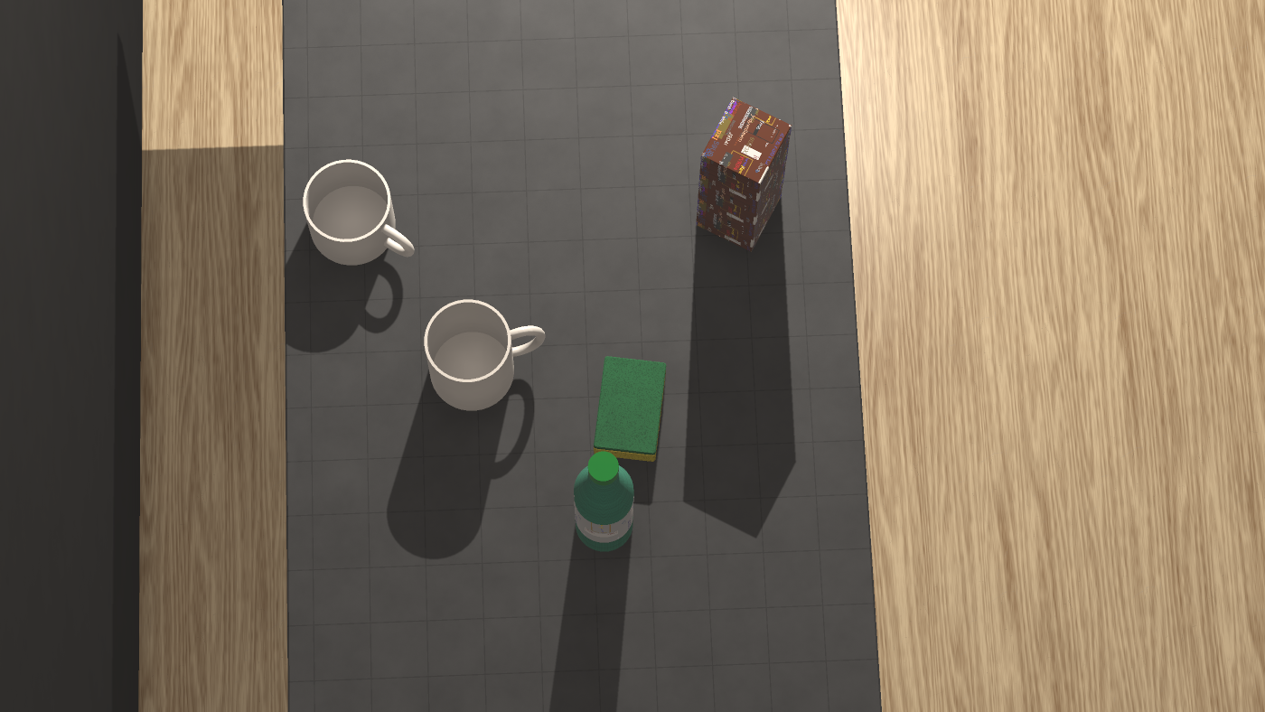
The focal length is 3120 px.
- the sponge at (630, 408) distance to camera: 325 centimetres.
- dist the bottle at (604, 503) to the box at (742, 173): 36 centimetres.
- 3D distance between the spot at pixel (315, 220) and the mug at (473, 353): 23 centimetres.
- the box at (742, 173) depth: 314 centimetres.
